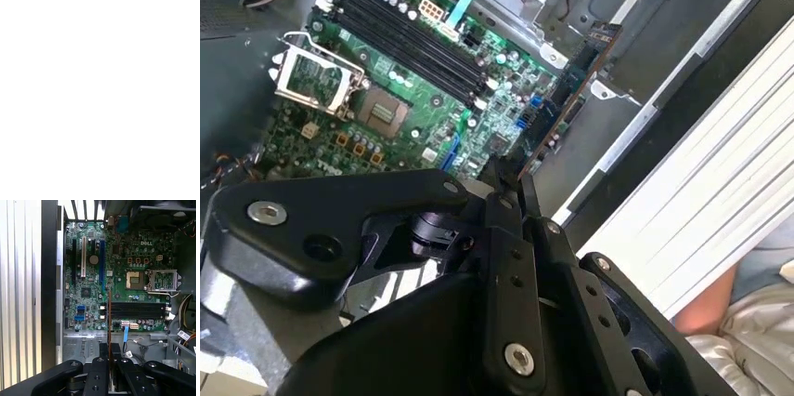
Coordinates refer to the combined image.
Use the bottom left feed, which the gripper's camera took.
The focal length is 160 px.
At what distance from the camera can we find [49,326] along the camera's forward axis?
0.212m

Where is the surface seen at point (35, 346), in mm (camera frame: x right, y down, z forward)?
(-152, 118, 387)

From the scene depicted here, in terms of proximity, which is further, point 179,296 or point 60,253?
point 179,296

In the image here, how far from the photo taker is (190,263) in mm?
318

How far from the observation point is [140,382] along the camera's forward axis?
82 millimetres

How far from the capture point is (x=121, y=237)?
362 millimetres

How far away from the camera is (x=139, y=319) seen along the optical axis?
37.2cm

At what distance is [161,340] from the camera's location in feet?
1.289

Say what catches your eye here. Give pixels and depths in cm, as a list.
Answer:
- motherboard [120,281]: 36.9 cm

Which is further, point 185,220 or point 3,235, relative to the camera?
point 3,235

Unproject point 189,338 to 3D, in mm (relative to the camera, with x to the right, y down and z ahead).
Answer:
(203, 90, 355)

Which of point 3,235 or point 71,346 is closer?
point 71,346

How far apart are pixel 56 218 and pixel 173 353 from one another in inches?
13.90

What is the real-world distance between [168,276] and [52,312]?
0.927 ft

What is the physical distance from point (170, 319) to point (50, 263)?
307 mm

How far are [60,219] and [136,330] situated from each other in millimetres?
283

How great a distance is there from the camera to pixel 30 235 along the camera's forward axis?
0.364 meters

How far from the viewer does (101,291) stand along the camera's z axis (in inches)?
14.51
